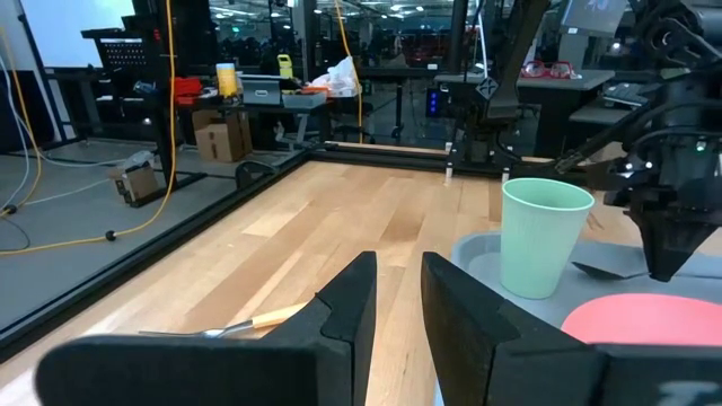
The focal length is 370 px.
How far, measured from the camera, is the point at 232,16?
347.3cm

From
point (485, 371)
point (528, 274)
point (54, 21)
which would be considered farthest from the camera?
point (54, 21)

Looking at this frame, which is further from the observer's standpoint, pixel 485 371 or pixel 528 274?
pixel 528 274

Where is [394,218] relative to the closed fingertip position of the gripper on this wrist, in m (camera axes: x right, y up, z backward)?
(0.036, 0.001, -0.457)

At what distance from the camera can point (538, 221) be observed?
34.1 cm

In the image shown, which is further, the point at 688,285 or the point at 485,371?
the point at 688,285

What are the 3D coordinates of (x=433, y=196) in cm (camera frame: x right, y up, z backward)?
(12.2, 1.7, -64.5)

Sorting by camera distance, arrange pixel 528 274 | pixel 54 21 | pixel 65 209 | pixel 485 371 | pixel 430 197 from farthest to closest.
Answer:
pixel 54 21
pixel 65 209
pixel 430 197
pixel 528 274
pixel 485 371

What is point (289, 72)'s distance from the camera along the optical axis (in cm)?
236.7

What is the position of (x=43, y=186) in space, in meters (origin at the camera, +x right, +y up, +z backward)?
(-2.804, 0.174, -3.155)

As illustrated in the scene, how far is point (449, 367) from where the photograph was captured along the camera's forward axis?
79 mm

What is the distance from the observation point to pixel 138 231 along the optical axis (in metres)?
2.406

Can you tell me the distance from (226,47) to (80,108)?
185.4 centimetres

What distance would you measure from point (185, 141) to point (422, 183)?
366.7 centimetres

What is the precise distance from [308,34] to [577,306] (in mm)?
3542

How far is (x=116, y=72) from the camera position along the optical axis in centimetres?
220.7

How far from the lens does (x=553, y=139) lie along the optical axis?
1.063 m

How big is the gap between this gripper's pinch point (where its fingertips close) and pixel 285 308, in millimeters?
277

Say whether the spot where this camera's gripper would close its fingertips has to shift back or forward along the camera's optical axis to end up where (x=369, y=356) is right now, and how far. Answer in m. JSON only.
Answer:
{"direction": "back", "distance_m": 0.021}

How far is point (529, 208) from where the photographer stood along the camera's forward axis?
340 mm

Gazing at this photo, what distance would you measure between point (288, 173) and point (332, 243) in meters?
0.306

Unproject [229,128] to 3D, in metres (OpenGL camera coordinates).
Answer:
(-1.259, 0.734, -3.404)

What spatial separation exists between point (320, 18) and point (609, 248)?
3555mm

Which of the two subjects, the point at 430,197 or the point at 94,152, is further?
the point at 94,152

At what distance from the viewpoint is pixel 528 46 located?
59.6 cm

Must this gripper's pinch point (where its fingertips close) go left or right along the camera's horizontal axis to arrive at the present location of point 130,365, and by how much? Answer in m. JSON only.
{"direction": "left", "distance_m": 0.033}

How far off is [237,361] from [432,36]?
3.729 metres
